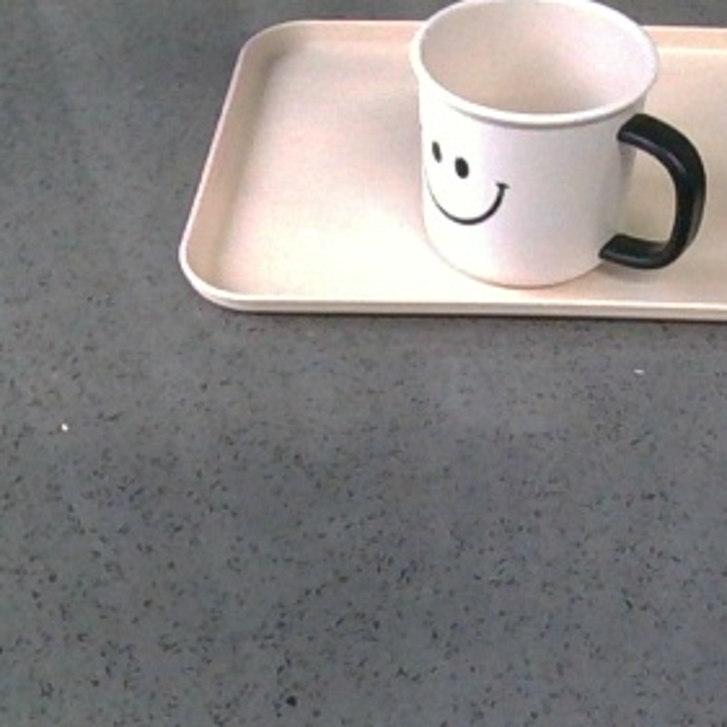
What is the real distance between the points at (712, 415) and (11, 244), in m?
0.322
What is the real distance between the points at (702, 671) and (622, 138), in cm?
20.2
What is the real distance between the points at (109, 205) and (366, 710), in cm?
29.0
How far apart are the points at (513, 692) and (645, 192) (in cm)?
21.5
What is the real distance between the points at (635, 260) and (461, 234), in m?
0.075
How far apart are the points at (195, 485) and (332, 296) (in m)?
0.123
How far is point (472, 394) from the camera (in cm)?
40.4
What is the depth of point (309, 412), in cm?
39.6
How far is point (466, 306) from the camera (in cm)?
43.3
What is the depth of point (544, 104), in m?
0.404
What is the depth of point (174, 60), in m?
0.562
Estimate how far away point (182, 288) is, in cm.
43.6
